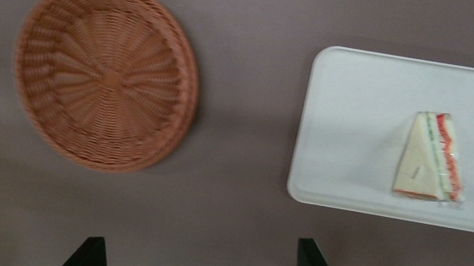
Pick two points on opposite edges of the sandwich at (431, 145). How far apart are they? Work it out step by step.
Real size ≈ 14.4 cm
Edges: (425, 199), (435, 113)
Apparent size = √((435 - 425)² + (199 - 113)²) = 87 px
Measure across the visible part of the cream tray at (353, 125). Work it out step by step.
Real size ≈ 26.8 cm
Edges: (390, 217), (415, 59)
Apparent size = √((415 - 390)² + (217 - 59)²) = 160 px
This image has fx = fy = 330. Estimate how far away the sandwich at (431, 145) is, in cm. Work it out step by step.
Distance from the camera = focal length × real size / apparent size = 330 × 14.4 / 87 = 54.6 cm
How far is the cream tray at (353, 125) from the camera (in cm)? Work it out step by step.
Distance from the camera = focal length × real size / apparent size = 330 × 26.8 / 160 = 55.3 cm
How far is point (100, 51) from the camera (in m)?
0.529
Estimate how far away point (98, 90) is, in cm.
54.7
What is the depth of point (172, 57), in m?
0.514
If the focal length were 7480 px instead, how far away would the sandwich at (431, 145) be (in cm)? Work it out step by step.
Distance from the camera = focal length × real size / apparent size = 7480 × 14.4 / 87 = 1238.1 cm
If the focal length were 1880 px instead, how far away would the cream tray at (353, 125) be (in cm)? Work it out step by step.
Distance from the camera = focal length × real size / apparent size = 1880 × 26.8 / 160 = 314.9 cm
